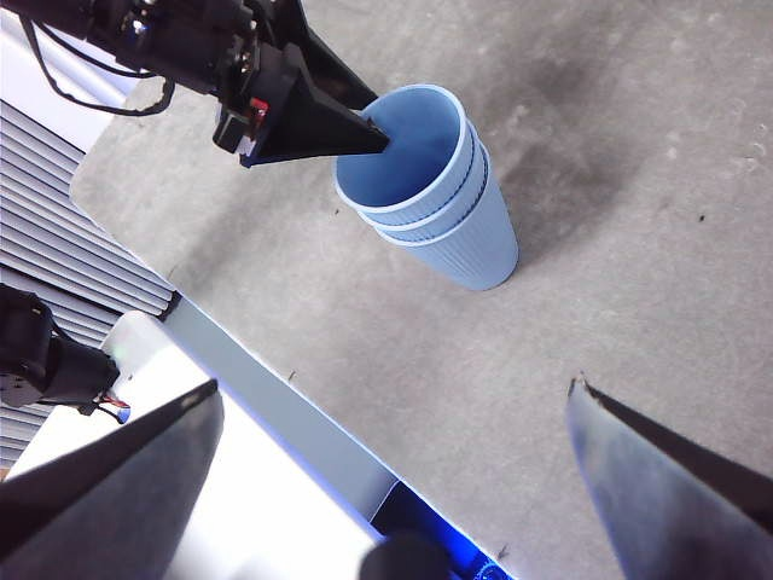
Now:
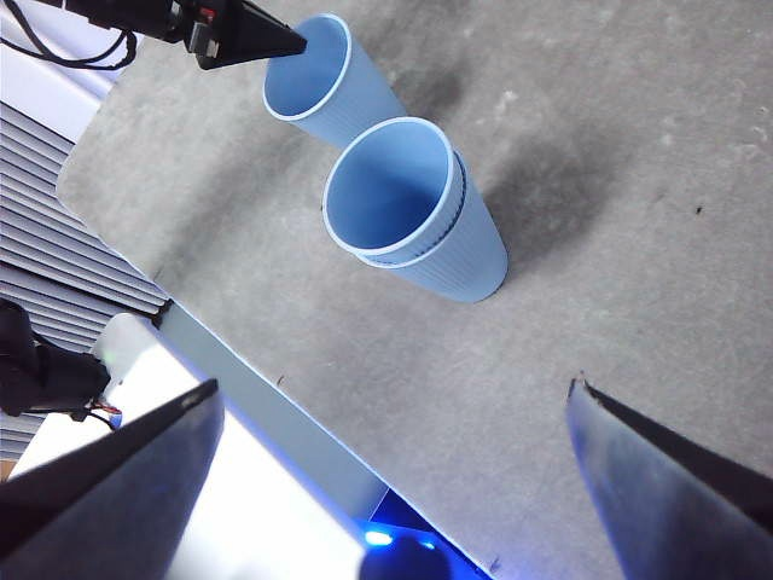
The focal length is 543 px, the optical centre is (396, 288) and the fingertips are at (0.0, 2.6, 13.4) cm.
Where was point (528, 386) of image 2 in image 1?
[537, 381]
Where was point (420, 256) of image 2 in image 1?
[437, 237]
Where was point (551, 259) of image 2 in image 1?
[560, 262]
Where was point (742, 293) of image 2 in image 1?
[742, 295]
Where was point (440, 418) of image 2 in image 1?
[450, 412]
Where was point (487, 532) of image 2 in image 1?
[495, 521]
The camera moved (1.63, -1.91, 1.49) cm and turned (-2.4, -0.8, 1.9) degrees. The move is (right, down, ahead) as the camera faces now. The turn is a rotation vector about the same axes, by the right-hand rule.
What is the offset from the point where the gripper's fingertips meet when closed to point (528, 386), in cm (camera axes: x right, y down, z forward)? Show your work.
In image 1: (537, 381)
Lens distortion: small
With the camera's turn undone = (537, 381) rotated by (2.4, 0.8, -1.9) degrees = (547, 353)
Shift in y = 353 - 386 = -33 px
Pixels from centre = 353 - 288 = 65 px
Depth = (focal length * move down - pixels from centre * move ahead) / shift = (543 * (-1.91) - 65 * 1.49) / (-33) = (-1037.13 - 96.85) / (-33) = -1133.98 / (-33) = 34.4 cm
Right of the camera = (x - centre x) * depth / focal length = (528 - 396) * 34.4 / 543 = 8.4 cm
Down from the camera = (y - centre y) * depth / focal length = (386 - 288) * 34.4 / 543 = 6.2 cm
From the fingertips = (right, down, depth) - fingertips = (8.4, 6.2, 34.4) - (0.0, 2.6, 13.4) = (8.4, 3.6, 21.0) cm
If I closed now, would that point be between the fingertips? no
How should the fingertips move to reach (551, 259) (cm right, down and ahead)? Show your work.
In image 1: (560, 262)
Lens distortion: small
With the camera's turn undone = (560, 262) rotated by (2.4, 0.8, -1.9) degrees = (567, 233)
Shift in y = 233 - 259 = -26 px
Pixels from centre = 233 - 288 = -55 px
Depth = (focal length * move down - pixels from centre * move ahead) / shift = (543 * (-1.91) - (-55) * 1.49) / (-26) = (-1037.13 - (-81.95)) / (-26) = -955.18 / (-26) = 36.7 cm
Right of the camera = (x - centre x) * depth / focal length = (551 - 396) * 36.7 / 543 = 10.5 cm
Down from the camera = (y - centre y) * depth / focal length = (259 - 288) * 36.7 / 543 = -2.0 cm
From the fingertips = (right, down, depth) - fingertips = (10.5, -2.0, 36.7) - (0.0, 2.6, 13.4) = (10.5, -4.6, 23.3) cm
If I closed now, would that point be between the fingertips? no
